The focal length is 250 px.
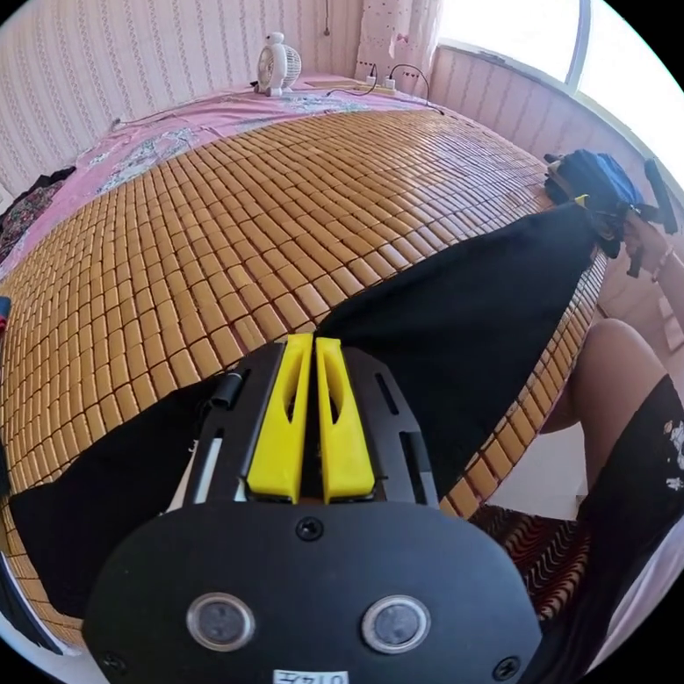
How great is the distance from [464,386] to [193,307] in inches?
11.57

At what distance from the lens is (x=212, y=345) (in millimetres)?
218

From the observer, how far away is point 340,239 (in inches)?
11.81

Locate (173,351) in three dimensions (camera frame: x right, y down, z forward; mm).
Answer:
(-168, 11, 210)

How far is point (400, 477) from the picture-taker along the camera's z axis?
6.4 cm

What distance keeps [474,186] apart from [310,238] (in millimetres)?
382

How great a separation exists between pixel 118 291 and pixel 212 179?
0.27 m

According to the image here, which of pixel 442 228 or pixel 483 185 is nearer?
pixel 442 228

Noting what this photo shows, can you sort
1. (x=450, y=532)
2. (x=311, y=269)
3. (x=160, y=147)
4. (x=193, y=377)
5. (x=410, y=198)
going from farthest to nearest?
(x=160, y=147), (x=410, y=198), (x=311, y=269), (x=193, y=377), (x=450, y=532)

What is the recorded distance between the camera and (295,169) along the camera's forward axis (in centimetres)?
38.0

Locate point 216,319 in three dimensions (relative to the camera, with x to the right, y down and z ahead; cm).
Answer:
(-12.9, -2.3, 23.2)

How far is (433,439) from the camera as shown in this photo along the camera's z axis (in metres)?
0.20

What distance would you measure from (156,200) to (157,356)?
0.34 metres

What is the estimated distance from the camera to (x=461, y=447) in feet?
0.65

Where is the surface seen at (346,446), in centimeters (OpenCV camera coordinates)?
(0.2, 3.2, 7.2)

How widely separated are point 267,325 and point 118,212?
0.45 m

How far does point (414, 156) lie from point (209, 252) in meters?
0.48

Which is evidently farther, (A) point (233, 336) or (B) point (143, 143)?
(B) point (143, 143)

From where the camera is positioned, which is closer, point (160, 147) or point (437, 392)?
point (437, 392)

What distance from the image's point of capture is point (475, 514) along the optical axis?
174mm

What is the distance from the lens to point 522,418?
0.21m

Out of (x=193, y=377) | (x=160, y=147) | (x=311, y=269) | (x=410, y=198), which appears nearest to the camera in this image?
(x=193, y=377)

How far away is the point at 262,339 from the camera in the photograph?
8.94 inches
